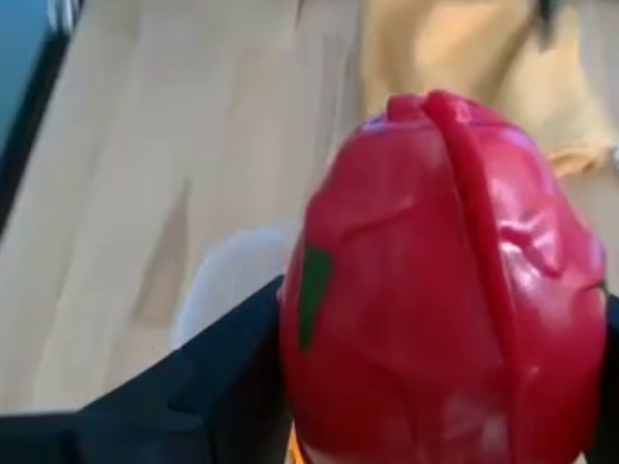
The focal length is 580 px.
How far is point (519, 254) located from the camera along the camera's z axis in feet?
0.230

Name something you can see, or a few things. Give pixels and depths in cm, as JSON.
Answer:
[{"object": "red toy pepper", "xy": [443, 304], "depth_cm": 7.1}]

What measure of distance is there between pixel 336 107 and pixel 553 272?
0.424 meters

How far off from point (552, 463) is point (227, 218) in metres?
0.382

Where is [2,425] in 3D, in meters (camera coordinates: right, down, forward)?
(-0.019, 0.012, 0.039)

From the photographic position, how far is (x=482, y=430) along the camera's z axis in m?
0.071

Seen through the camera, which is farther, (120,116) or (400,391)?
(120,116)

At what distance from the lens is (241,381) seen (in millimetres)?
72

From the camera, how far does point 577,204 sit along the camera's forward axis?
449mm

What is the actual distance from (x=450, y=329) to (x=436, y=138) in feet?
0.082

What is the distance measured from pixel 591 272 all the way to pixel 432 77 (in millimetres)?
406

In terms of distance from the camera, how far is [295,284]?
8.3cm

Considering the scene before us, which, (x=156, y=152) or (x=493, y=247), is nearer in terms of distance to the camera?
(x=493, y=247)

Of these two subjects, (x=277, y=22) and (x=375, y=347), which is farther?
(x=277, y=22)

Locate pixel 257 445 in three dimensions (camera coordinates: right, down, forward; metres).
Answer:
(-0.007, 0.028, 0.079)

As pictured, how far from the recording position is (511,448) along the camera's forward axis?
72mm

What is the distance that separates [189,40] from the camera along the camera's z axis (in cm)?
50.4

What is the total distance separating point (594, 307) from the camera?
2.98 inches
